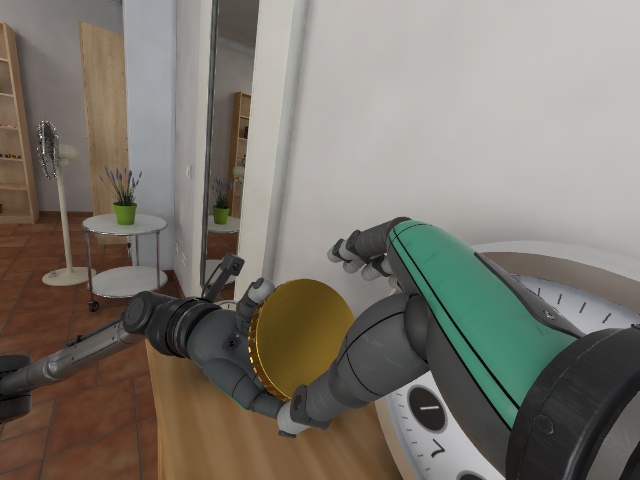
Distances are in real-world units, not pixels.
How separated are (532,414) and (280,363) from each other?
15.1cm

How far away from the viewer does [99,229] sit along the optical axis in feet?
5.552

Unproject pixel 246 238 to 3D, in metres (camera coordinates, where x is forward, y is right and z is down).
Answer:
(0.942, -0.256, -0.005)

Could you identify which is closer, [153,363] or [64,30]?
[153,363]

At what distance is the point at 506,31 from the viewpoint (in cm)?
33.9

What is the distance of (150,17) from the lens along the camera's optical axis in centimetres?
183.3

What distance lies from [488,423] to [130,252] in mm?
3200

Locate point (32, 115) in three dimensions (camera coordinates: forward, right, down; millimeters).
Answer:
(3003, -3188, -1380)

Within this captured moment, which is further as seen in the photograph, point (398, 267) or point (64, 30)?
point (64, 30)

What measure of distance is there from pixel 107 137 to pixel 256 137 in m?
2.646

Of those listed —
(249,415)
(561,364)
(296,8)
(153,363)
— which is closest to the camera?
(561,364)

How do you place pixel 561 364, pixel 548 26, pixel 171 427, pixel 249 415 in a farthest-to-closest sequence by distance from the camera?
1. pixel 249 415
2. pixel 171 427
3. pixel 548 26
4. pixel 561 364

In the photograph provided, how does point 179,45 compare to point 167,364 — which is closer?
point 167,364

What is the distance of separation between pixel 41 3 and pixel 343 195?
14.196ft

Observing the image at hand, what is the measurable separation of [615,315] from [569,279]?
0.116 feet

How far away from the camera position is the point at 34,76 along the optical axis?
2.918 meters

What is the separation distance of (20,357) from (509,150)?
761 millimetres

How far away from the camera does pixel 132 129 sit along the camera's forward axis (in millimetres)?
1977

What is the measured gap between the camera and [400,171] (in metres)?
0.474

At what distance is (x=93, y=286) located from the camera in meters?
1.866

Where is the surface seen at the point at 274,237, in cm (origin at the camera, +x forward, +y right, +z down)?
(83.6, -14.0, -0.8)

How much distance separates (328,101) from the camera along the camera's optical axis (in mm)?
622

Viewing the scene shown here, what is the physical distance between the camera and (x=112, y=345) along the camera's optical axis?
13.40 inches
